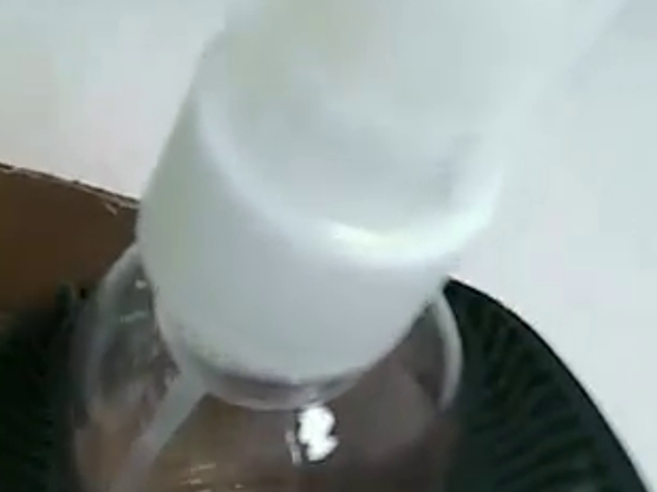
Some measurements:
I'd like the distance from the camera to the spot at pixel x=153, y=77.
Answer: about 19.7 centimetres
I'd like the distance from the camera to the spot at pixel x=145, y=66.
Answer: about 19.8 centimetres
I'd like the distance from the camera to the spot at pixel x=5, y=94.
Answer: about 19.1 centimetres
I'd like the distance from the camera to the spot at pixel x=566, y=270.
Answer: about 19.0 centimetres
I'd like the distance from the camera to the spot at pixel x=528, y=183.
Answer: about 19.7 centimetres
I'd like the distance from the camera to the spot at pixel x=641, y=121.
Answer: about 20.6 centimetres
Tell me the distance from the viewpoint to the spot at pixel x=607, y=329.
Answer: about 18.6 centimetres
